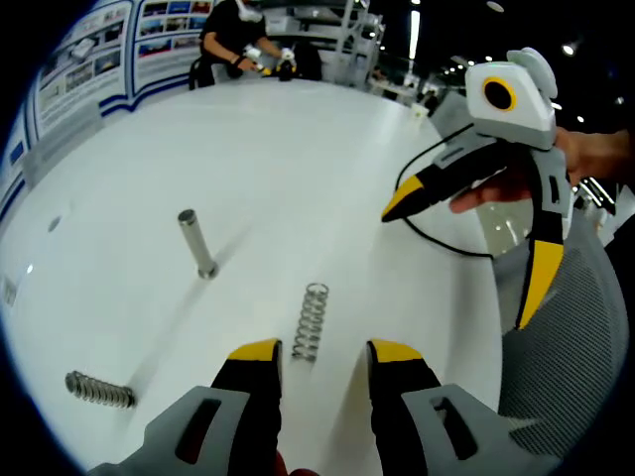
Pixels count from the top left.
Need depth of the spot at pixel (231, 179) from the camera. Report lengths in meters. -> Roughly 0.222 meters
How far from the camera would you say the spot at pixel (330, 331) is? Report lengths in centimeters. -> Roughly 13.1 centimeters
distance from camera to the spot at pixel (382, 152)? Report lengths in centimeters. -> Roughly 35.8 centimeters
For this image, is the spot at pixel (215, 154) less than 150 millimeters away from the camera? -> No
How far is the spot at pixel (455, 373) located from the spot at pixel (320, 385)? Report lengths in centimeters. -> Roughly 10.7 centimeters
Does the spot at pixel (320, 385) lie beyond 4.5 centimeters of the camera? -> Yes
